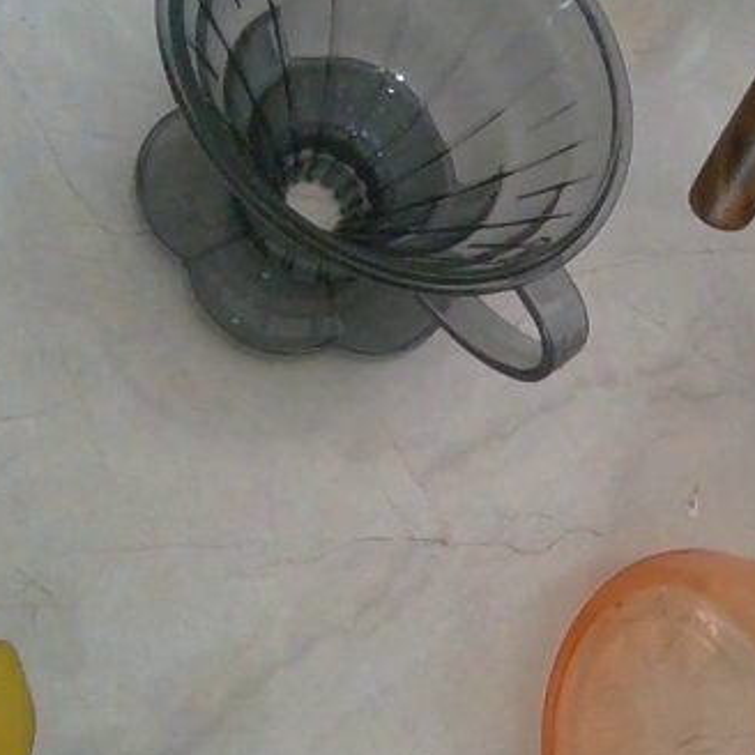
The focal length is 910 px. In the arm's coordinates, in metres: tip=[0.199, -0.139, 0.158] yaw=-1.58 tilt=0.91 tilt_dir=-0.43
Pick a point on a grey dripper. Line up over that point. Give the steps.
Grey dripper: pixel (383, 88)
Going straight down, the gripper lands at: (193, 680)
Gap right in the picture ≈ 0.027 m
Gap up in the picture ≈ 0.148 m
Picture right, in the arm's axes = (cos(yaw), sin(yaw)) = (cos(-1.58), sin(-1.58)) = (-0.009, -1.000)
Picture up, in the arm's axes = (-sin(yaw), cos(yaw)) = (1.000, -0.009)
Move = gap right × picture right + gap up × picture up = 0.027 × (-0.009, -1.000) + 0.148 × (1.000, -0.009) = (0.148, -0.028) m
Goal = tip + move = (0.199, -0.139) + (0.148, -0.028) = (0.347, -0.167) m
Length of the move = √(0.148² + (-0.028)²) = 0.151 m
Lined up already (within 0.02 m)? 0.151 ≥ 0.02, so no
